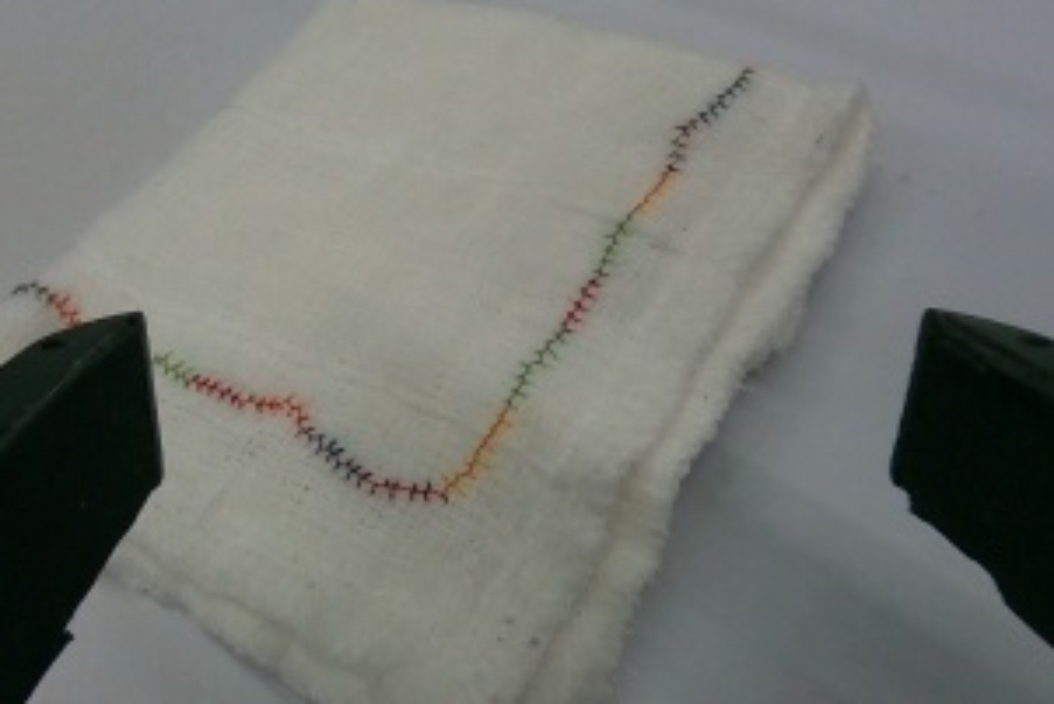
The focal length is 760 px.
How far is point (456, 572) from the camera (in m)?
0.120
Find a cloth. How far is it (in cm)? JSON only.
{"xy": [467, 337], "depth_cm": 14.0}
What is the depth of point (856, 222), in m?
0.152
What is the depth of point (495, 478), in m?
0.125
